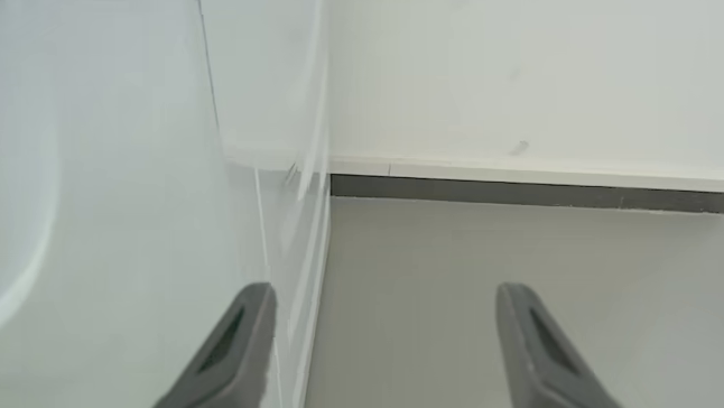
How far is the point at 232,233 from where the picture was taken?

About 27.6 cm.

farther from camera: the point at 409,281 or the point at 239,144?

The point at 409,281.

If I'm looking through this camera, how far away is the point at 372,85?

About 87.9 cm.

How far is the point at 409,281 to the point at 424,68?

About 32.1 cm.

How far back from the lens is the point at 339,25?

About 83.5 cm.

